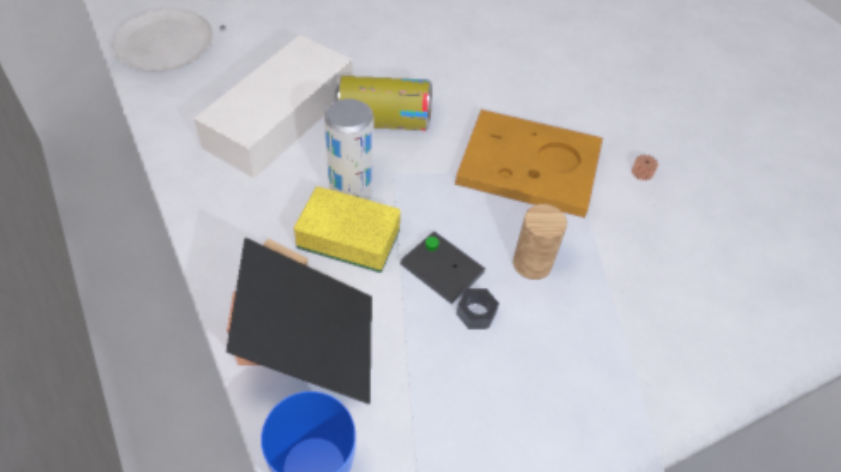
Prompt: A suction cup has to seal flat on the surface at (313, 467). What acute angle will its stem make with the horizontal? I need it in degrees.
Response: 90°.

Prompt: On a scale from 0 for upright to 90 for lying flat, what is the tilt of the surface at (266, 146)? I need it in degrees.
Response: 1°.

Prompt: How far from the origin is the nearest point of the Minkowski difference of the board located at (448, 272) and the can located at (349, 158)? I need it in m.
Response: 0.089 m.

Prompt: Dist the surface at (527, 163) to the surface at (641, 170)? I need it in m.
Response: 0.139 m.

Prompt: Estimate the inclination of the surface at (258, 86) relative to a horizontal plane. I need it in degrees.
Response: 0°.

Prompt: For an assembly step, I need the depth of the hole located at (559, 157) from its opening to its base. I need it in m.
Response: 0.009 m.

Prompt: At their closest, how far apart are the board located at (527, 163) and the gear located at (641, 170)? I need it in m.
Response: 0.043 m.

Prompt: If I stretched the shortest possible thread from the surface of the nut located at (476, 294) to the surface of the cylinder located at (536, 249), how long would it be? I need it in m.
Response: 0.052 m.

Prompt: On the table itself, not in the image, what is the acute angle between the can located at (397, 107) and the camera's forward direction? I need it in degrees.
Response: 87°.

